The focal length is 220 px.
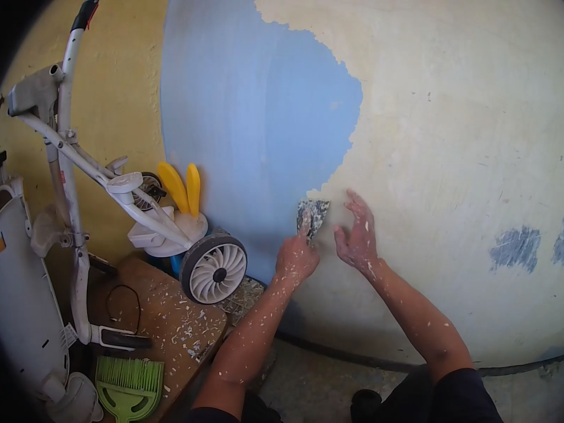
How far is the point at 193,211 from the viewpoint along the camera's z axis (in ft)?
2.227

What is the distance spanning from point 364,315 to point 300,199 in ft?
1.372

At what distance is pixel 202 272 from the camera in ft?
1.037

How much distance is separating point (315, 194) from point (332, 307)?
0.386 m

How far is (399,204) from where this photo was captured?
40.7 centimetres

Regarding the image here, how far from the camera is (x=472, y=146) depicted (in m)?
0.277

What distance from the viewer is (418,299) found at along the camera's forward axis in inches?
11.96

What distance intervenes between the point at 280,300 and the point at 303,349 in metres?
0.662

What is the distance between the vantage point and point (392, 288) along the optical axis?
34.4 centimetres

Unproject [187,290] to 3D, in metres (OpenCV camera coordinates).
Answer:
(-0.147, 0.117, 0.291)

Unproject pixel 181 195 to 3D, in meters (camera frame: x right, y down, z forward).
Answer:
(-0.344, -0.053, 0.684)

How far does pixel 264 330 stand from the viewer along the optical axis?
334mm

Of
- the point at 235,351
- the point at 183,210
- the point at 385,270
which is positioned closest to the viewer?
the point at 235,351

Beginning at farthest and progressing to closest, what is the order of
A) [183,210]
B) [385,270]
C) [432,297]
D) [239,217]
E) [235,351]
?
[183,210] > [239,217] > [432,297] > [385,270] > [235,351]

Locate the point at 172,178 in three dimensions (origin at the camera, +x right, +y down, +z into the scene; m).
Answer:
(-0.377, -0.112, 0.670)

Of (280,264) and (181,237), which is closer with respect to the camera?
(181,237)

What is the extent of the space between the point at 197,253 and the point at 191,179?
0.363 meters

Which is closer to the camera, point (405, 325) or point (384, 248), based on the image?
point (405, 325)

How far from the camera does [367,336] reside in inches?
24.72

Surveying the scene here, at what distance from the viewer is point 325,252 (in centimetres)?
55.5

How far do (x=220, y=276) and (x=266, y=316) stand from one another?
0.348 ft

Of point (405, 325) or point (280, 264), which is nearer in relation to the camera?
point (405, 325)

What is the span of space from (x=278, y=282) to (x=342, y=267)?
0.234m
